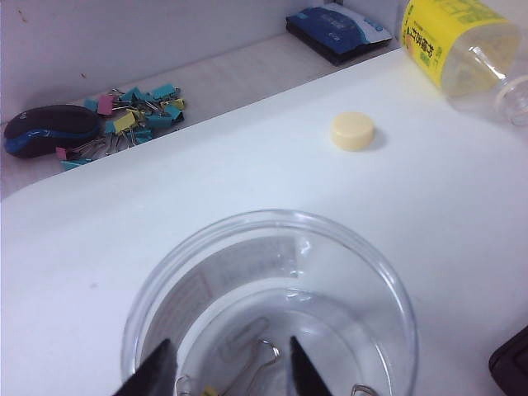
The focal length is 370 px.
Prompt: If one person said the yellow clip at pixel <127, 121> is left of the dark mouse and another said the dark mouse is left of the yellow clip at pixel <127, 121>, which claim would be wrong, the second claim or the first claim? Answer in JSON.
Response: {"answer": "the first claim"}

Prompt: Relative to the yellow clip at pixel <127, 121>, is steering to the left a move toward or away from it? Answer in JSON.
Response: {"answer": "toward"}

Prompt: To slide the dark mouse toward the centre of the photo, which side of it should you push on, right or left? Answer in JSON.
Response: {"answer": "left"}

